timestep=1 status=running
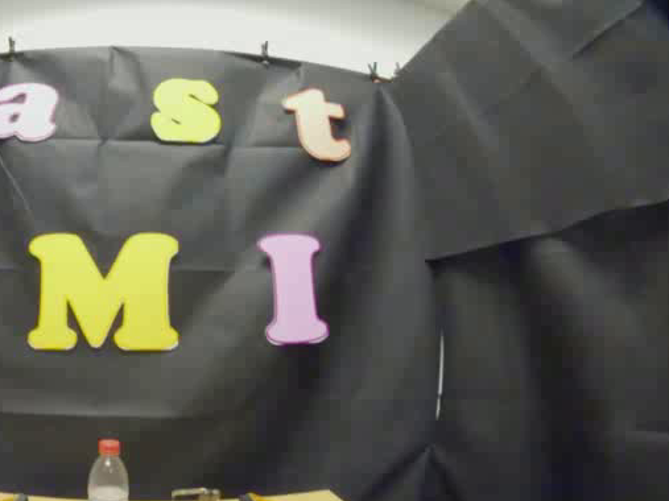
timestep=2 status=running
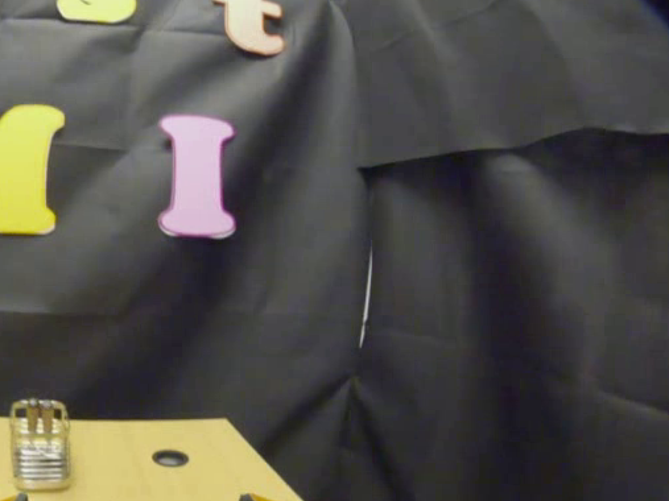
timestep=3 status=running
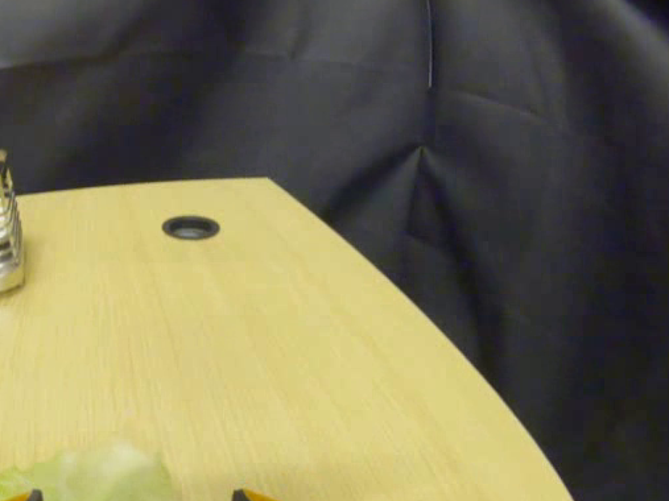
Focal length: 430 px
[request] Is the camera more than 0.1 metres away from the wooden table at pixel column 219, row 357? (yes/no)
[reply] yes
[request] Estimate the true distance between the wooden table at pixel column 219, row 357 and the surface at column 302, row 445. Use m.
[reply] about 0.09 metres
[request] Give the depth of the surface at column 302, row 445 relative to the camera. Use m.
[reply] about 0.20 metres
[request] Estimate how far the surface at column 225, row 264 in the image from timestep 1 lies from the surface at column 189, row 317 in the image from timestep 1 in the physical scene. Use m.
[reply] about 0.17 metres
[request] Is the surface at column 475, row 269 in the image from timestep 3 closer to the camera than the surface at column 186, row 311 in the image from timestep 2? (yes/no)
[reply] yes
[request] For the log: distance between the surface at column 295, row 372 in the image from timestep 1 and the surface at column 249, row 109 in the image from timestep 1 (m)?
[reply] about 0.85 metres
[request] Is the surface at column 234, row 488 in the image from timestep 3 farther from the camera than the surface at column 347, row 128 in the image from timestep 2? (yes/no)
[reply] no
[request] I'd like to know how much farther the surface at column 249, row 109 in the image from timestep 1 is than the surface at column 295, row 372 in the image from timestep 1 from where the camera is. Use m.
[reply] about 0.17 metres
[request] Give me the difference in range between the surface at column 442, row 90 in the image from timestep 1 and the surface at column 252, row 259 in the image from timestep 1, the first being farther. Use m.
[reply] about 0.16 metres
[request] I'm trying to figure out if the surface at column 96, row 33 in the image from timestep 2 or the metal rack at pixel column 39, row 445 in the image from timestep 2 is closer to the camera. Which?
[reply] the metal rack at pixel column 39, row 445 in the image from timestep 2
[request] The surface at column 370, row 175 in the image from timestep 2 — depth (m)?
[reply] about 1.06 metres
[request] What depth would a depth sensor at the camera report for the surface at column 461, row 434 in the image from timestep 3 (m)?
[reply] about 0.24 metres
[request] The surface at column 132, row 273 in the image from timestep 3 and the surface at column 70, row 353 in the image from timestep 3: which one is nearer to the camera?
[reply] the surface at column 70, row 353 in the image from timestep 3
